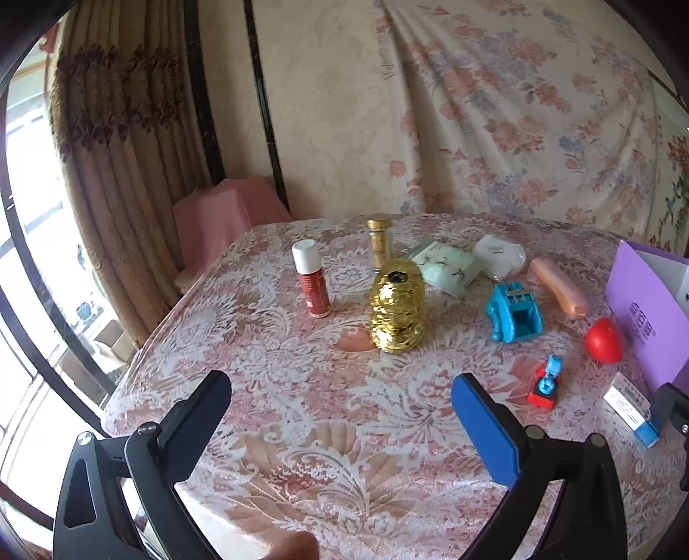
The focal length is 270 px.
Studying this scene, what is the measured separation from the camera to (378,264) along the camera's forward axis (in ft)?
1.505

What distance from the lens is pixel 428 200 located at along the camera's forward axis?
848mm

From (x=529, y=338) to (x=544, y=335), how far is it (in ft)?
0.078

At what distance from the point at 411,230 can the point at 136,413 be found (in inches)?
26.41

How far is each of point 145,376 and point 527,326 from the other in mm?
604

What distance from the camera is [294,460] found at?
0.729 feet

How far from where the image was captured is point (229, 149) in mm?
971

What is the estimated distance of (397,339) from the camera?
30.7 centimetres

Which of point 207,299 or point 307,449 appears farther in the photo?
point 207,299

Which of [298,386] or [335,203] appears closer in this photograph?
[298,386]

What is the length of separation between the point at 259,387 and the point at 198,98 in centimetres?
126.6

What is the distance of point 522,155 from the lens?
0.641m

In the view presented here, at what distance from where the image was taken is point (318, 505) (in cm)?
17.9

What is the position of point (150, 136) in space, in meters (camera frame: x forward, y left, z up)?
(0.747, 0.803, 0.681)

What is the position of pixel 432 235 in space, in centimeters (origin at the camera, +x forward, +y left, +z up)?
(55.5, -20.5, 13.8)

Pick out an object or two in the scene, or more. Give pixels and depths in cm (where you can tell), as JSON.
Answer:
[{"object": "small red car", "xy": [546, 381], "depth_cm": 19.7}, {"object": "gold ornament", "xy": [398, 310], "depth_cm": 29.5}, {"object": "red bottle", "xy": [310, 280], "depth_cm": 35.6}, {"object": "red heart", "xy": [604, 340]}, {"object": "white-blue carton", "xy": [631, 405]}, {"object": "pink-covered seat", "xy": [224, 215], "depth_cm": 86.8}]

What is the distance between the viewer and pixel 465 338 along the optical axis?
302 millimetres

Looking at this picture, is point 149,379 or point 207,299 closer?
point 149,379
